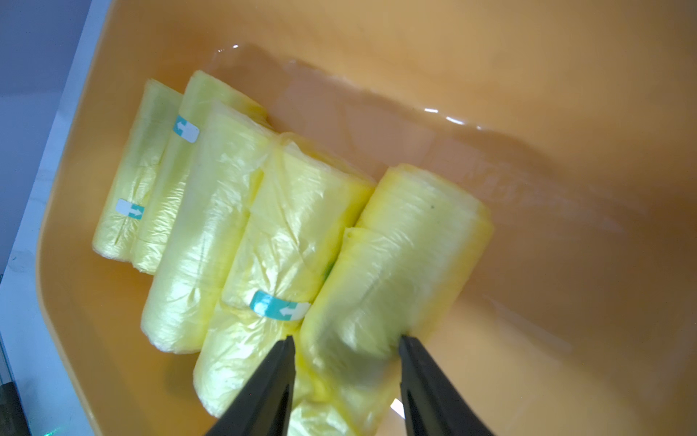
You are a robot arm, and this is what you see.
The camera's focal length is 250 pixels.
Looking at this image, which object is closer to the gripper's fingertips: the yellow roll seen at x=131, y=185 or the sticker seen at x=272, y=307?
sticker
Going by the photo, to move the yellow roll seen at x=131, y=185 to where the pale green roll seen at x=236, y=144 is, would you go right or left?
right
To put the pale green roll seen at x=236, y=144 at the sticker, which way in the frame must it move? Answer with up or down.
down
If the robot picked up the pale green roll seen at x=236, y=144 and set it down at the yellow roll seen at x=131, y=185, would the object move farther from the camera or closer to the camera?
farther
